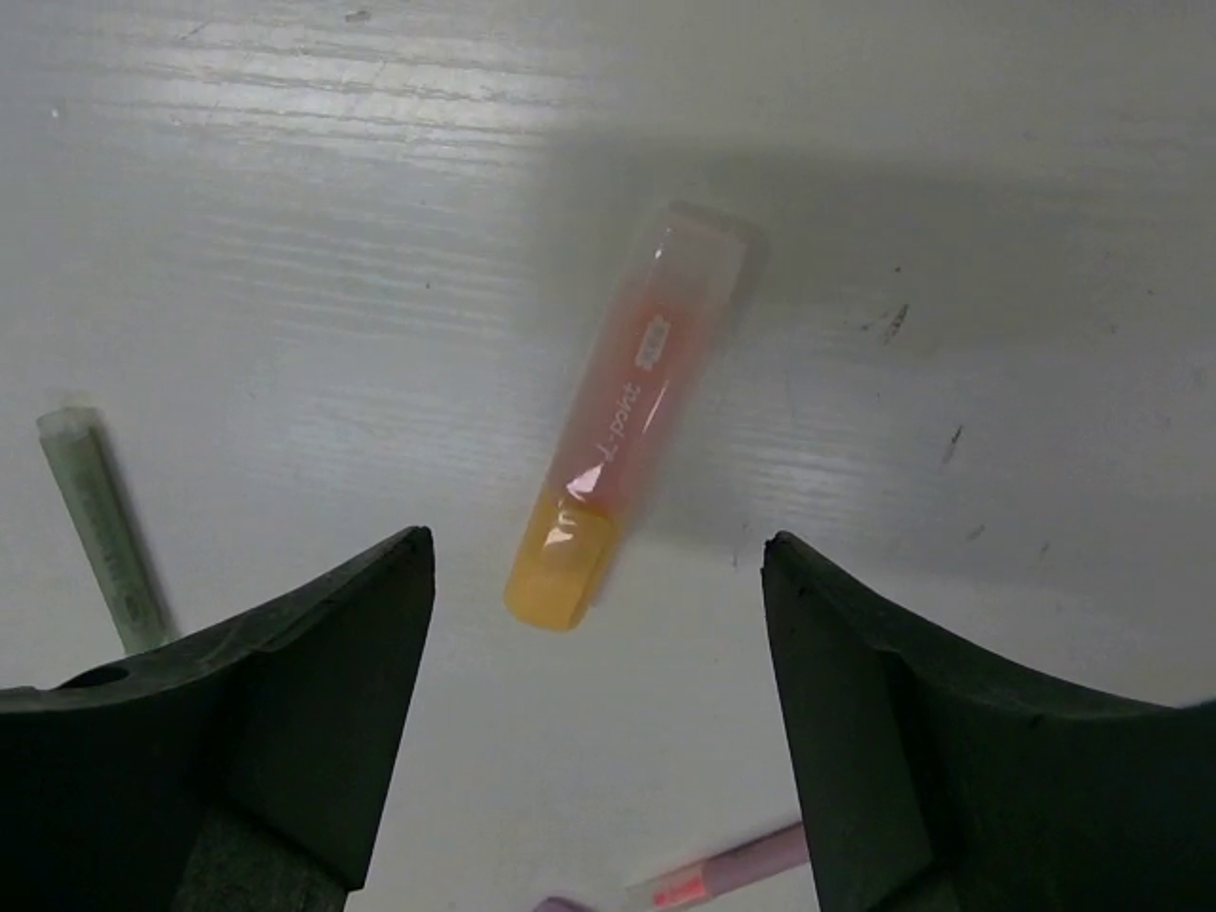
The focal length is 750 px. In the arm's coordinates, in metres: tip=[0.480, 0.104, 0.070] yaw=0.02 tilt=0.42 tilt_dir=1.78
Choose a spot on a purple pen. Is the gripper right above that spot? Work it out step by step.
Purple pen: pixel (774, 854)
Where the gripper would land: (615, 461)
Error right in the picture ≈ 0.054 m
Error up in the picture ≈ -0.162 m
Picture right, in the arm's axes = (cos(yaw), sin(yaw)) = (cos(0.02), sin(0.02)) = (1.000, 0.020)
Picture up, in the arm's axes = (-sin(yaw), cos(yaw)) = (-0.020, 1.000)
Move = error right × picture right + error up × picture up = 0.054 × (1.000, 0.020) + (-0.162) × (-0.020, 1.000) = (0.057, -0.161) m
New position = tip + move = (0.480, 0.104) + (0.057, -0.161) = (0.537, -0.057) m
Distance to move = √(0.057² + (-0.161)²) = 0.171 m
Lined up (within 0.02 m)? 0.171 ≥ 0.02, so no
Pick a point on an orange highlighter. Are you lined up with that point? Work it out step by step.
Orange highlighter: pixel (673, 295)
Where the gripper would land: (615, 461)
Error right in the picture ≈ 0.014 m
Error up in the picture ≈ 0.039 m
Picture right, in the arm's axes = (cos(yaw), sin(yaw)) = (cos(0.02), sin(0.02)) = (1.000, 0.020)
Picture up, in the arm's axes = (-sin(yaw), cos(yaw)) = (-0.020, 1.000)
Move = error right × picture right + error up × picture up = 0.014 × (1.000, 0.020) + 0.039 × (-0.020, 1.000) = (0.013, 0.039) m
New position = tip + move = (0.480, 0.104) + (0.013, 0.039) = (0.493, 0.143) m
Distance to move = √(0.013² + 0.039²) = 0.041 m
Lined up (within 0.02 m)? 0.041 ≥ 0.02, so no
